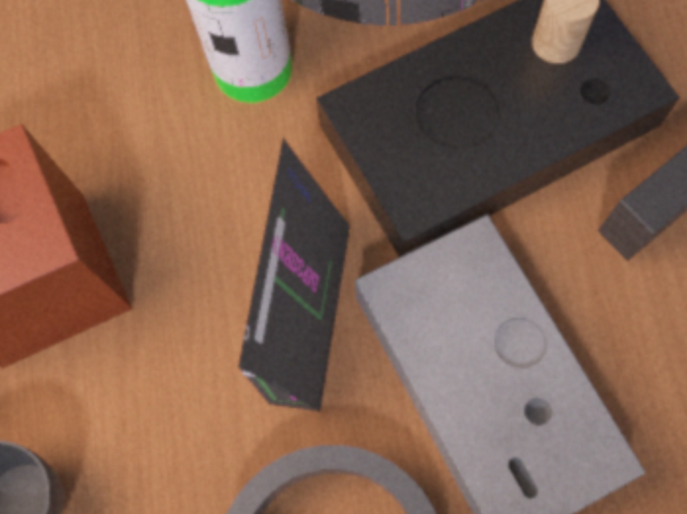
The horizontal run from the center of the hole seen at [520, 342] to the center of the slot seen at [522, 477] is 59 mm.
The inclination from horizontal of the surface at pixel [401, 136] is 0°.
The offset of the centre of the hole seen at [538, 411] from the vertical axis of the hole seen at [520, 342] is 31 mm.
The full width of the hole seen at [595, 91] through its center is 15 mm.
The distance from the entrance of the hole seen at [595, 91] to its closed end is 9 mm.
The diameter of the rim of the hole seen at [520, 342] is 23 mm.
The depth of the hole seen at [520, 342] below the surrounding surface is 3 mm.
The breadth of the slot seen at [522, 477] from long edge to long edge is 7 mm.
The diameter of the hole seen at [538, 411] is 12 mm.
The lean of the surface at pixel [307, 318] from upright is 17°.
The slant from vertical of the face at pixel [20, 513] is 90°.
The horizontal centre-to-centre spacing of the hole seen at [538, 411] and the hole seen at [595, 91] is 163 mm.
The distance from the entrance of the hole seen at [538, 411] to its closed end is 11 mm.
